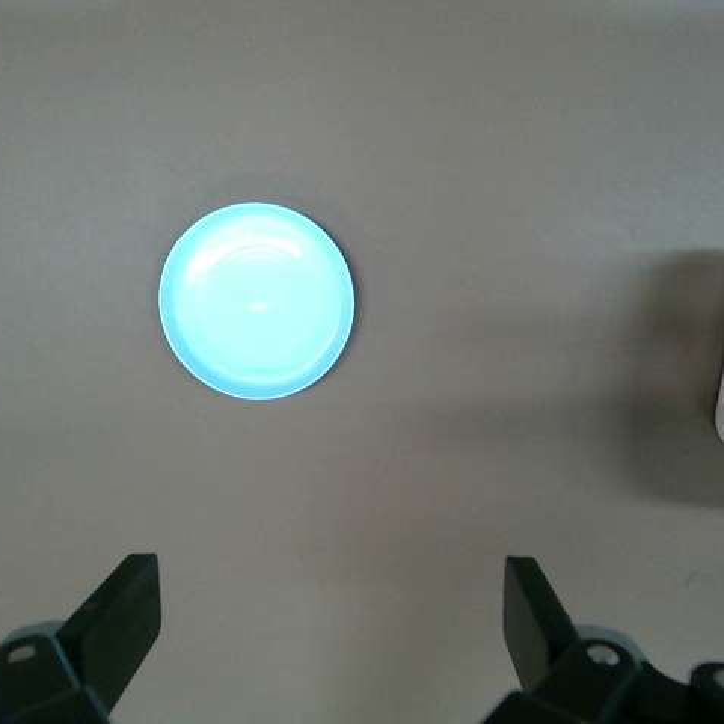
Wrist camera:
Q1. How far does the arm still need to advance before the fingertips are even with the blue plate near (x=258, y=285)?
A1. ~41.1 cm

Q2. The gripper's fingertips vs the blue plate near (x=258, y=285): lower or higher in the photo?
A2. lower

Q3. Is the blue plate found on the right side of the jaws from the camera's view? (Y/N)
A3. N

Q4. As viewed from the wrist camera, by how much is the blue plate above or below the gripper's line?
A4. 10.6 cm up

